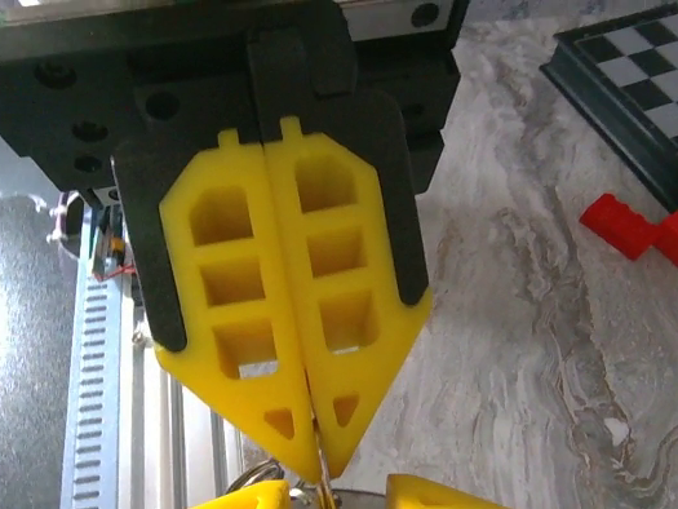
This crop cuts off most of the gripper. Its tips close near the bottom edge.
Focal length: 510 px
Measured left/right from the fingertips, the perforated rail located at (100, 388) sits nineteen centimetres to the left.
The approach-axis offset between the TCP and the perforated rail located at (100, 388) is twenty-six centimetres.
